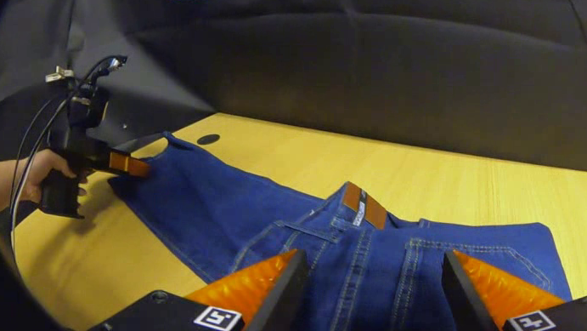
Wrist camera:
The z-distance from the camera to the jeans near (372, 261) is 207 mm.
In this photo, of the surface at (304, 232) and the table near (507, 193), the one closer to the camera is the surface at (304, 232).
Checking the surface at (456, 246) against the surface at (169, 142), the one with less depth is the surface at (456, 246).
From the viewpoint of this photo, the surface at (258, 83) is 532 mm away.
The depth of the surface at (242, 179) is 384 mm.
